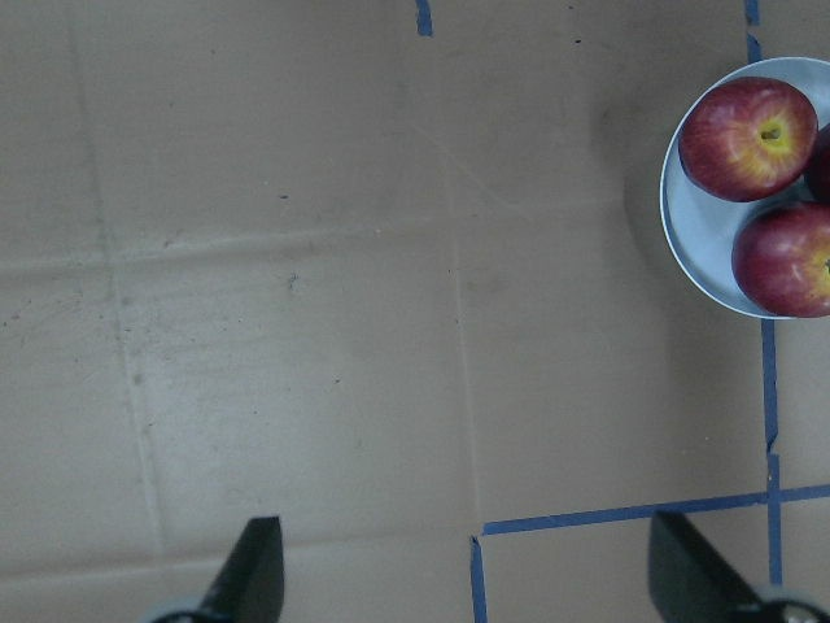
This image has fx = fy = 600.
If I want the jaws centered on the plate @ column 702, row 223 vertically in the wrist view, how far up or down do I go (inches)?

Up 3.8 in

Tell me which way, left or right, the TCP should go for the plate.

Right

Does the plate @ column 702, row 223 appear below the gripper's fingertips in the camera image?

No

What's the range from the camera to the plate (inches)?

17.3 in

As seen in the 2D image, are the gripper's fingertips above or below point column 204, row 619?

Above

